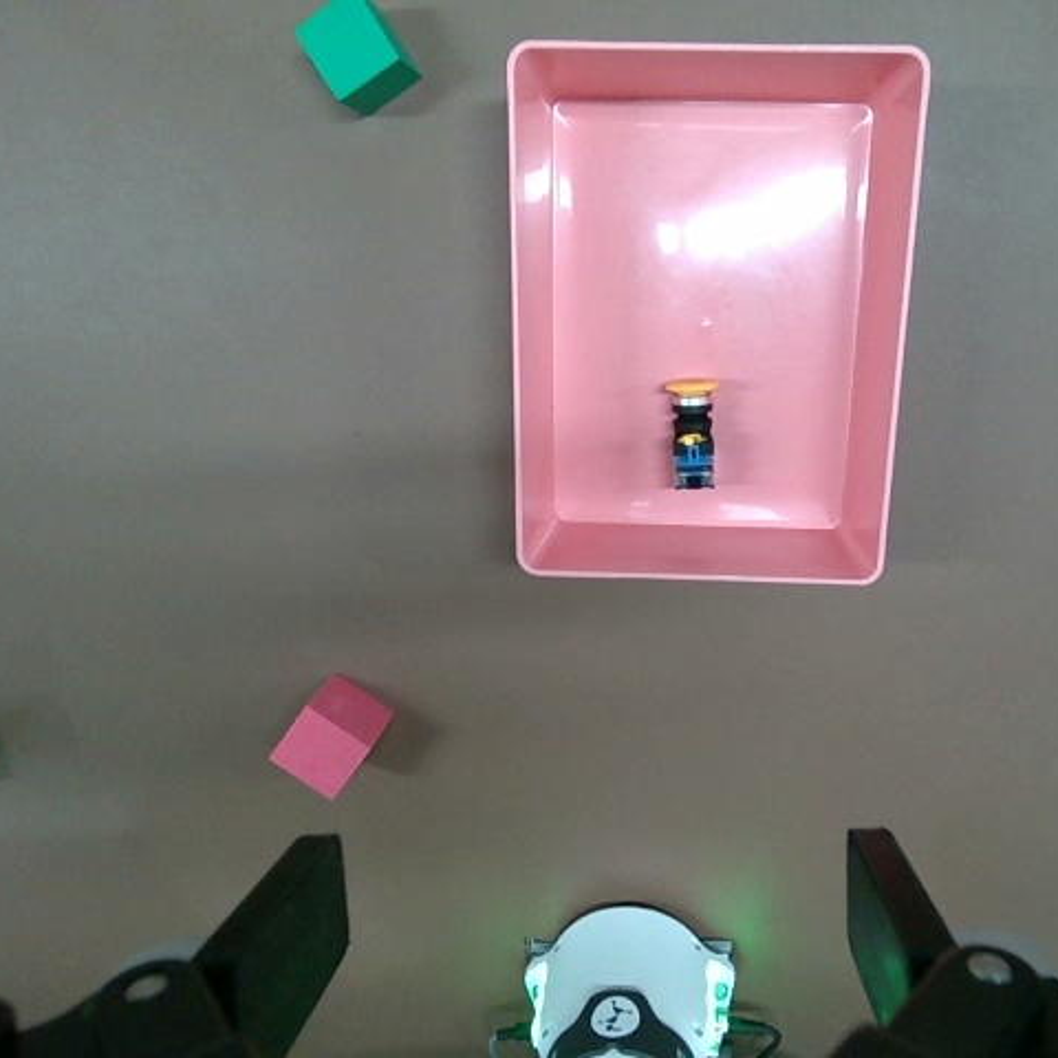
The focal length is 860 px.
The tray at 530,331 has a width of 9.7 inches.
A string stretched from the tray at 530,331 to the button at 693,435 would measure 5.2 inches.
